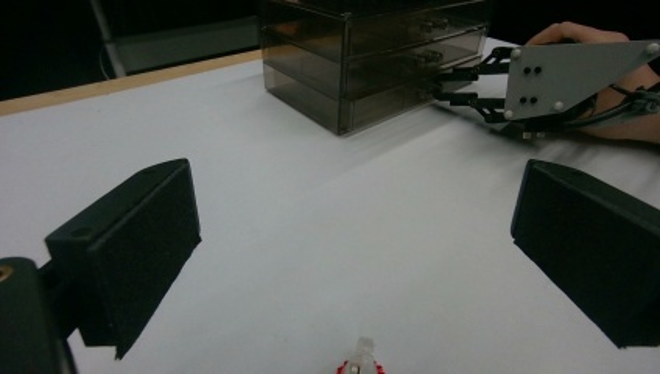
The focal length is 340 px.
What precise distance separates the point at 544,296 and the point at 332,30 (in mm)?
242

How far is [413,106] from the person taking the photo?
377mm

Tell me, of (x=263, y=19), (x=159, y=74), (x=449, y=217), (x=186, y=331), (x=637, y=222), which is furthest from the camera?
(x=159, y=74)

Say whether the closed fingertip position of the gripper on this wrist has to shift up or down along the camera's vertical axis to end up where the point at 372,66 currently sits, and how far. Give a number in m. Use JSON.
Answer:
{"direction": "up", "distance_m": 0.112}

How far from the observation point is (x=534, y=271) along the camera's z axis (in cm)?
20.7

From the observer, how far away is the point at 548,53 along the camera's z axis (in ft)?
0.776

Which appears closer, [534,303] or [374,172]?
[534,303]

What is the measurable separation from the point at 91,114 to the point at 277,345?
32.3 centimetres

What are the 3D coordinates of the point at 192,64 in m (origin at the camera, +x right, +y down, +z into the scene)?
(-0.194, -0.172, 0.473)

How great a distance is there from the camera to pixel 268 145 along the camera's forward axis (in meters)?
0.311

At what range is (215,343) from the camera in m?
0.166

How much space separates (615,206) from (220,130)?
0.316 m

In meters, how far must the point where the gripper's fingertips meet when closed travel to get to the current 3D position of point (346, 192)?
0.150

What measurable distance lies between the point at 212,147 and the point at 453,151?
22.0 centimetres

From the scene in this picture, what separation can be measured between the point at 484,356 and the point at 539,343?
3.1 centimetres

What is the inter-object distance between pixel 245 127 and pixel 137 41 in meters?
0.975

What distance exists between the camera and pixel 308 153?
302 millimetres

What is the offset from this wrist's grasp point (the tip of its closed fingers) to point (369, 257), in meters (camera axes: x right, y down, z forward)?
(0.015, 0.042, 0.100)

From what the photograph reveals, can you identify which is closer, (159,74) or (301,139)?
(301,139)

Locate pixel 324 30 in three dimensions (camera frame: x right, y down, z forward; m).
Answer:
(-0.005, -0.132, 0.284)

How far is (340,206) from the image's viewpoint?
24.8 cm

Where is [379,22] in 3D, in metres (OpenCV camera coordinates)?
(0.041, -0.139, 0.285)

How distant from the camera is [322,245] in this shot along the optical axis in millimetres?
219

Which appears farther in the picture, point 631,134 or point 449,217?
point 631,134

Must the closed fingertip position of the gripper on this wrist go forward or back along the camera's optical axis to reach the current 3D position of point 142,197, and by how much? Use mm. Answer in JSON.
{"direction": "back", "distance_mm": 44}

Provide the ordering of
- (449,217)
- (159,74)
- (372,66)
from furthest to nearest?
(159,74), (372,66), (449,217)

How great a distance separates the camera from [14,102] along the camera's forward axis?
36.3 cm
